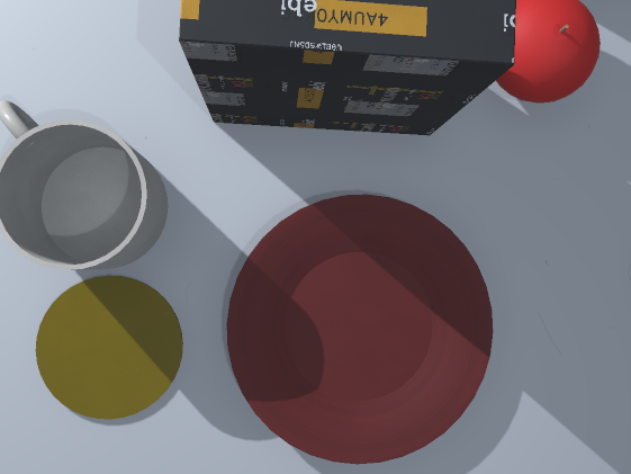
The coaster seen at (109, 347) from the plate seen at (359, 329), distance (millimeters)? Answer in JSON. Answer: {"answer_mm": 178}
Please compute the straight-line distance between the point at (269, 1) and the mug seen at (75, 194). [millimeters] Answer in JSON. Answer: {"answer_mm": 252}
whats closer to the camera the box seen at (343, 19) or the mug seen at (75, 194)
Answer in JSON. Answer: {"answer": "box"}
